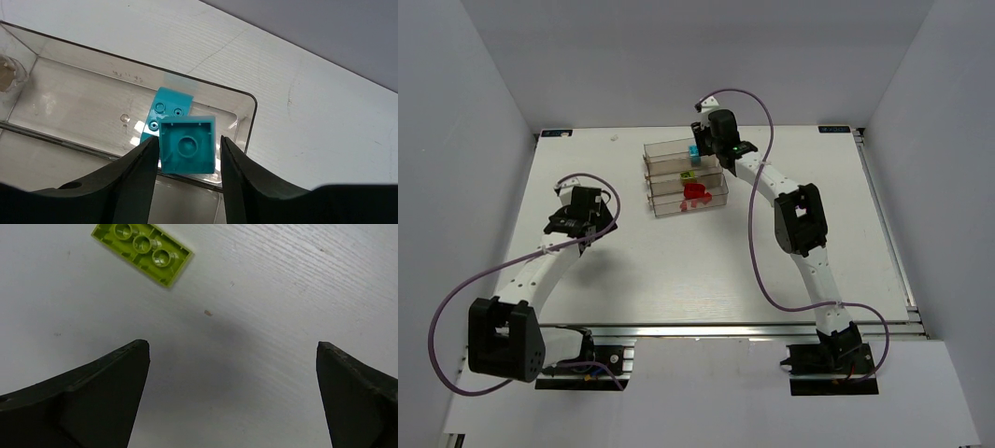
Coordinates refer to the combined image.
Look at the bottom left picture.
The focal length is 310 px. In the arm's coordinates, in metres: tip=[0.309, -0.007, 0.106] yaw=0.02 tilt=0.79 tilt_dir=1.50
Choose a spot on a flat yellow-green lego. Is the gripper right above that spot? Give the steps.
Flat yellow-green lego: at (141, 243)
Spot straight below the gripper: (225, 323)
Gap right in the picture ≈ -0.061 m
Gap up in the picture ≈ 0.061 m
Picture right, in the arm's axes = (cos(yaw), sin(yaw)) = (cos(0.02), sin(0.02)) = (1.000, 0.020)
Picture up, in the arm's axes = (-sin(yaw), cos(yaw)) = (-0.020, 1.000)
Move = gap right × picture right + gap up × picture up = -0.061 × (1.000, 0.020) + 0.061 × (-0.020, 1.000) = (-0.062, 0.060) m
New position = tip + move = (0.309, -0.007) + (-0.062, 0.060) = (0.247, 0.053) m
Distance to move = √((-0.062)² + 0.060²) = 0.086 m
Lined up (within 0.02 m)? 0.086 ≥ 0.02, so no
